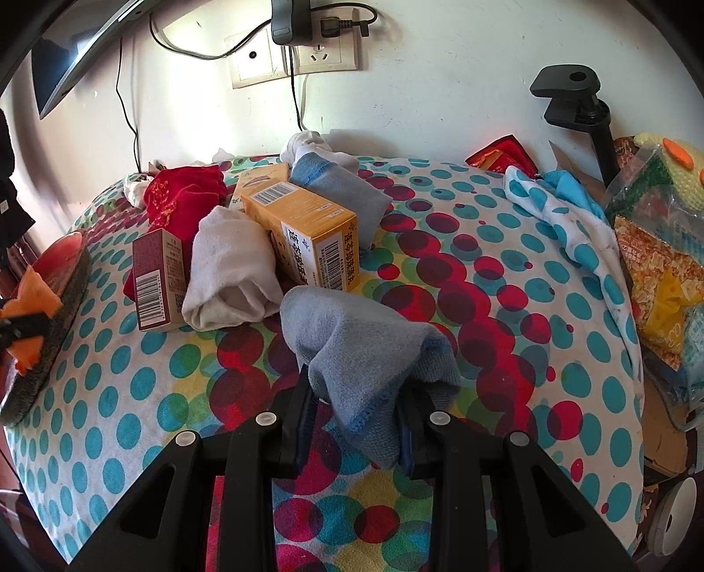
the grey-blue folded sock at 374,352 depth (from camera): 89 millimeters
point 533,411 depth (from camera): 108 millimeters
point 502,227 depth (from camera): 208 millimeters
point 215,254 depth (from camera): 132 millimeters
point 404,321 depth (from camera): 100 millimeters
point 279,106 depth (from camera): 284 millimeters
